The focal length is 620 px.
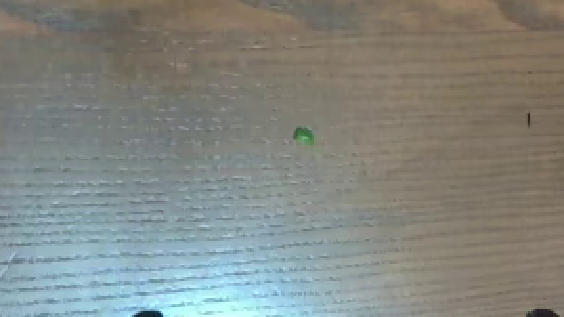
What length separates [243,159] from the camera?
0.742ft

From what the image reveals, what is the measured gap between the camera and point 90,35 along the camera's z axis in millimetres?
208

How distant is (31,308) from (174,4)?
0.113 m

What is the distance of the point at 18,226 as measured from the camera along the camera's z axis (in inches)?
8.46

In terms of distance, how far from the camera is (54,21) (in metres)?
0.206

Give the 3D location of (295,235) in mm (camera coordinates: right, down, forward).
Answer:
(6, 29, 235)

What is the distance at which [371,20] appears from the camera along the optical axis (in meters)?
0.226

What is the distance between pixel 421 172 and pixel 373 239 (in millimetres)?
32

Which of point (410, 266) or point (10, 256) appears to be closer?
point (10, 256)

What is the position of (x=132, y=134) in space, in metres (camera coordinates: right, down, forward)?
(-0.050, -0.008, 0.217)

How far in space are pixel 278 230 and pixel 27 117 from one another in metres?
0.093

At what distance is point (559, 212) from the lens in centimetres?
25.7

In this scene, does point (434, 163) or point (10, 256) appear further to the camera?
point (434, 163)

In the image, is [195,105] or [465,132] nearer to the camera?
[195,105]

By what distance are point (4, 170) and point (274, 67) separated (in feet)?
0.310

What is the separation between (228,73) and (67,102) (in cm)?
5.3

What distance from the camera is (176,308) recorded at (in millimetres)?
231

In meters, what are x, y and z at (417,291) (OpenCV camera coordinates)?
(0.055, 0.053, 0.250)

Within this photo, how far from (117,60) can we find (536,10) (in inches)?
6.35

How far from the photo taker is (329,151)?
232 millimetres

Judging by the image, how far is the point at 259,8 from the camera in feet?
0.713
